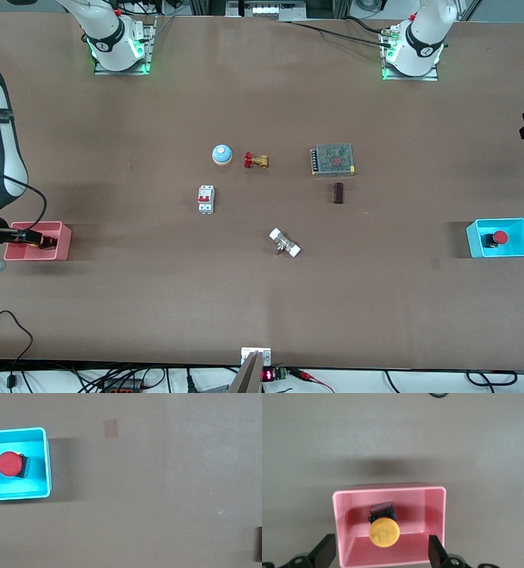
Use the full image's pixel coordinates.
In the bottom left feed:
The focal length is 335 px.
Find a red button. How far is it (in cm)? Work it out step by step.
Location: (10, 463)
Edge pixels: (10, 451), (10, 476)
Apparent size = 476 - 451 = 25 px
Physical size ≈ 3.7 cm
Distance = focal length * physical size / apparent size = 335 * 3.7 / 25 = 49.6 cm
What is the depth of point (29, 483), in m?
0.591
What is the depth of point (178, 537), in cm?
60.0
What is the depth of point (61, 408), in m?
0.578
